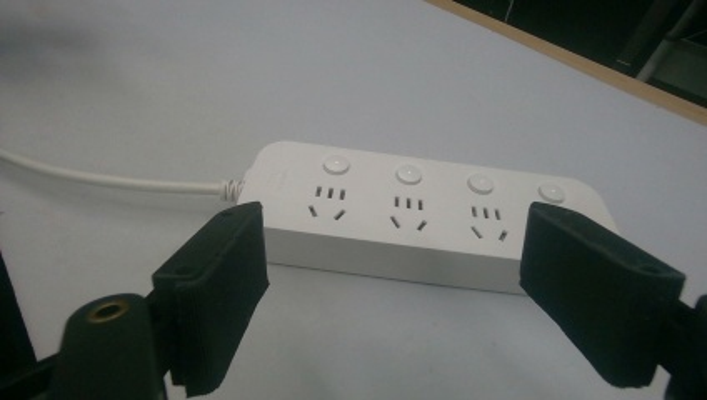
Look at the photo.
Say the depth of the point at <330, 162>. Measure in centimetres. 20.8 centimetres.
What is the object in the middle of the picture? It is a white power strip with several outlets and buttons.
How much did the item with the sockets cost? The photo can't tell us how much it cost.
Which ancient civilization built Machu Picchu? The Inca
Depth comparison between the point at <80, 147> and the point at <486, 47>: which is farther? The point at <486, 47>.
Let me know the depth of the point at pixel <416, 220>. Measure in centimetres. 18.5 centimetres.
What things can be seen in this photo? A white power strip with a cord on a pale tabletop, and two dark gripper jaws.
